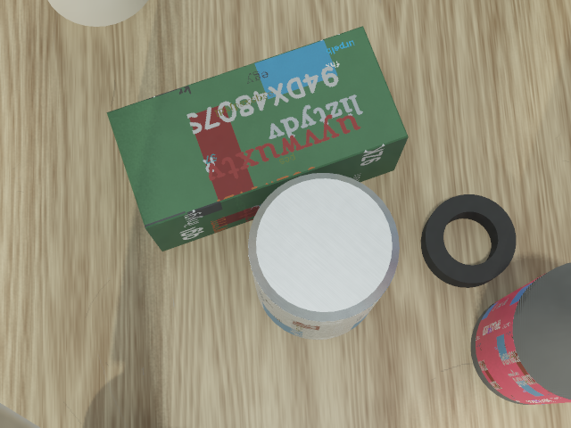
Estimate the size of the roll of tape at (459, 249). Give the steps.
Actual size ≈ 5.6 cm
Edge pixels: (434, 274), (501, 208)
Size in the image = √((501 - 434)² + (274 - 208)²) = 94 px
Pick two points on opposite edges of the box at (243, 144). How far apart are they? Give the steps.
Actual size ≈ 15.0 cm
Edge pixels: (130, 183), (391, 95)
Size in the image = √((391 - 130)² + (183 - 95)²) = 275 px
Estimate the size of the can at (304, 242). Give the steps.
Actual size ≈ 7.3 cm
Edge pixels: (258, 208), (378, 298)
Size in the image = √((378 - 258)² + (298 - 208)²) = 150 px
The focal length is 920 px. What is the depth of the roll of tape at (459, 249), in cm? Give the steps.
Depth = focal length × actual size / size in the image = 920 × 5.6 / 94 = 54.8 cm
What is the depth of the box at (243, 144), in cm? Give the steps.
Depth = focal length × actual size / size in the image = 920 × 15.0 / 275 = 50.2 cm
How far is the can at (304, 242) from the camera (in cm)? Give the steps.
Depth = focal length × actual size / size in the image = 920 × 7.3 / 150 = 44.8 cm
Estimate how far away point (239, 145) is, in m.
0.497
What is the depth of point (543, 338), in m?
0.412
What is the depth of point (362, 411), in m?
0.534
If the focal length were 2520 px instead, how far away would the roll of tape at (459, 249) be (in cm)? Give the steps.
Depth = focal length × actual size / size in the image = 2520 × 5.6 / 94 = 150.1 cm
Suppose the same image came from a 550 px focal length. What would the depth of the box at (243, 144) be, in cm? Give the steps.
Depth = focal length × actual size / size in the image = 550 × 15.0 / 275 = 30.0 cm
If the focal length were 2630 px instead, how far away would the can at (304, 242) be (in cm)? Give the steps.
Depth = focal length × actual size / size in the image = 2630 × 7.3 / 150 = 128.0 cm
